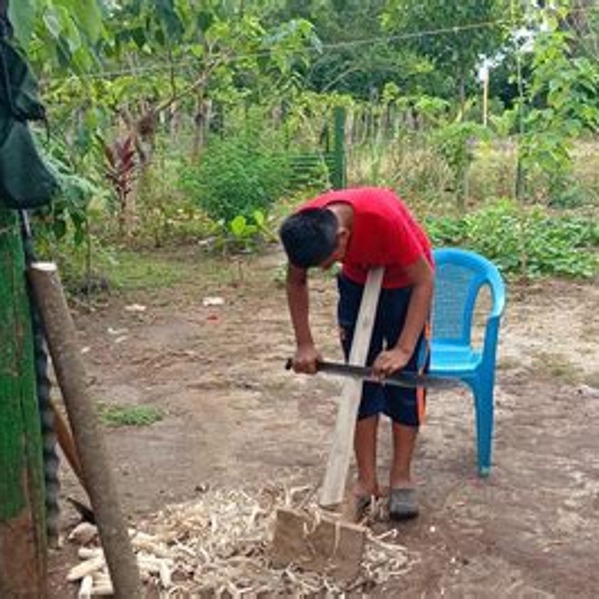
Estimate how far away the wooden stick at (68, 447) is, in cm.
344.7
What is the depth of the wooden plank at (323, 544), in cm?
339.3
